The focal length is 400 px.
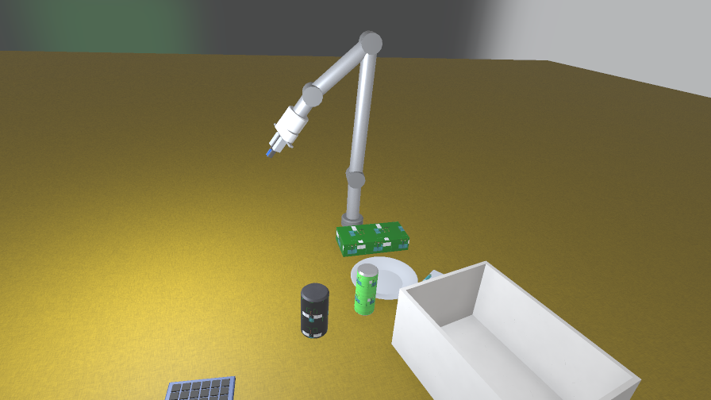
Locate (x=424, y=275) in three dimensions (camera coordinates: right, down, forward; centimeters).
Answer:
(20.7, 22.7, 120.2)

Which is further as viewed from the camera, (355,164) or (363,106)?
(355,164)

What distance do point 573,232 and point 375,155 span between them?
0.983 meters

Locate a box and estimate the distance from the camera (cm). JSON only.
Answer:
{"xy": [371, 239], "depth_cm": 126.8}

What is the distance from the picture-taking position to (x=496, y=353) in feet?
3.108

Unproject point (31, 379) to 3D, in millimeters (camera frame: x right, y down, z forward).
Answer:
(-662, 367, 813)

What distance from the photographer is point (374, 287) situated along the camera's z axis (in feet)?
3.278

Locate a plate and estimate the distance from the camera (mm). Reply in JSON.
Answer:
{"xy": [388, 276], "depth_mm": 1178}

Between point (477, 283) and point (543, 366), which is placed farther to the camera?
point (477, 283)

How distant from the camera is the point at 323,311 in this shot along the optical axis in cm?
92.2

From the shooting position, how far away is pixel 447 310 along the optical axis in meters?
0.992

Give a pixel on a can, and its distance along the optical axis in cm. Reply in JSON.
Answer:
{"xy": [366, 289], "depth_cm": 98.9}

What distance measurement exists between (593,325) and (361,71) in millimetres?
949

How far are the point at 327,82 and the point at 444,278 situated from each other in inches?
25.38

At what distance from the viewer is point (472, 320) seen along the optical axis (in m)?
1.041

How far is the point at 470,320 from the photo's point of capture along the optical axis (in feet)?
3.414

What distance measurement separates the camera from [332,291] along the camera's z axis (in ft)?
3.638

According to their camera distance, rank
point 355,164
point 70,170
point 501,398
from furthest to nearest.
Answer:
point 70,170
point 355,164
point 501,398

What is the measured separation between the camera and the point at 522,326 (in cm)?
91.2

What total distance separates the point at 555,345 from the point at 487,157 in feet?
4.713
